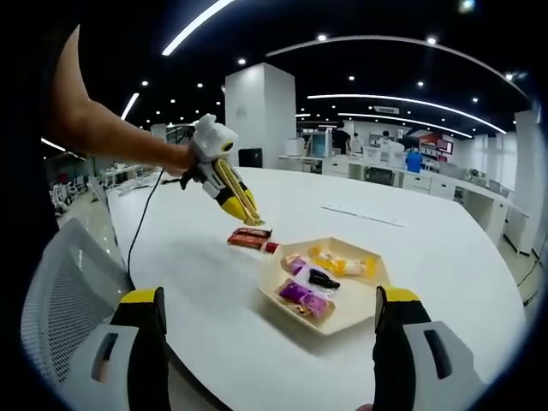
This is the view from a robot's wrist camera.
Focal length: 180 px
Ranking the point at (x=267, y=66) and the tray at (x=342, y=321) by distance from the camera, which comes out farther?
The point at (x=267, y=66)
What is the depth value of the point at (x=404, y=231) (m)? A rough figure will do.
0.42 meters
Along the viewing direction, how far away is the point at (x=191, y=219) (m)? A rough figure will do.
0.54 meters
the depth at the point at (x=347, y=75) (m)? A rough figure will do.
3.16 meters
What's the z-distance of the point at (x=317, y=175) from the camera (m)? A rough figure will do.
1.19 meters
